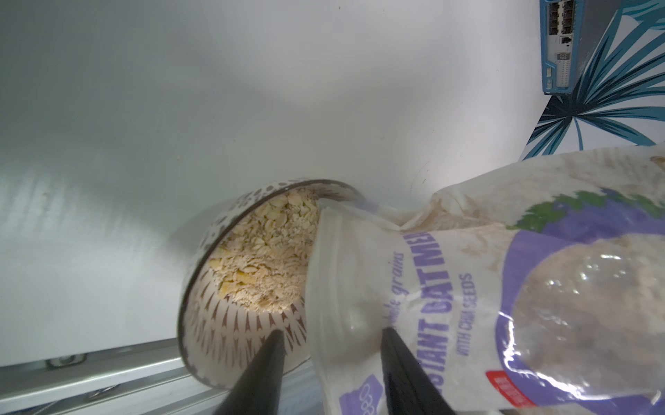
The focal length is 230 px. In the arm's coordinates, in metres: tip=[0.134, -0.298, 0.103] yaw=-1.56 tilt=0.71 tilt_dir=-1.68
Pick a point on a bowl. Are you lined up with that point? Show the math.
Bowl: at (222, 332)
Going straight down, the gripper lands at: (262, 254)
Gap right in the image ~ -0.032 m
Gap up in the image ~ -0.031 m
Image right, in the arm's axes = (cos(yaw), sin(yaw)) = (cos(-1.56), sin(-1.56)) = (0.011, -1.000)
Image up, in the arm's axes = (-sin(yaw), cos(yaw)) = (1.000, 0.011)
Move = gap right * image right + gap up * image up = -0.032 * (0.011, -1.000) + (-0.031) * (1.000, 0.011) = (-0.031, 0.032) m
New position = tip + move = (0.134, -0.298) + (-0.031, 0.032) = (0.103, -0.266) m
Length of the move = sqrt((-0.031)**2 + 0.032**2) = 0.045 m
Lined up (within 0.02 m)? 0.045 >= 0.02, so no
